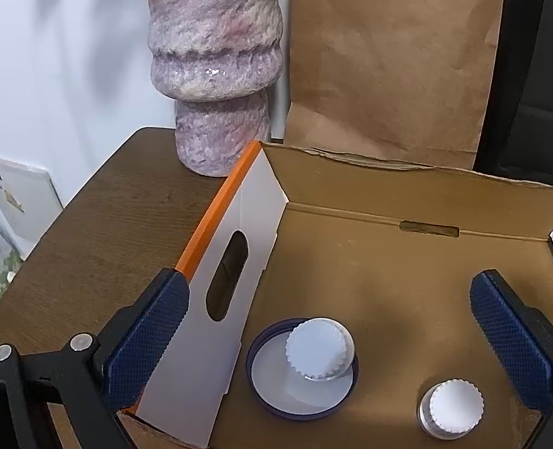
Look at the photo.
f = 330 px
Which one is more in the foreground, the purple vase @ <216, 46> or pixel <458, 437>? Answer in a sentence.
Pixel <458, 437> is in front.

Which one is more in the foreground, the white ribbed cap @ <321, 349> or pixel <401, 23>? Answer in a sentence.
The white ribbed cap @ <321, 349> is in front.

Which one is more in the foreground, the blue-rimmed lid @ <276, 393> or the open cardboard box @ <417, 208>? Answer in a sentence.
The blue-rimmed lid is in front.

Which one is more in the foreground, pixel <132, 25> or pixel <472, 11>? Answer in a sentence.
Pixel <472, 11> is in front.

For my depth test, please say which of pixel <552, 13> and the brown paper bag @ <390, 46> is the farther object. Answer in a sentence.
The brown paper bag @ <390, 46> sits farther back.

Range to pixel <343, 267>? Tell me briefly.
Estimated at 26.0 cm.

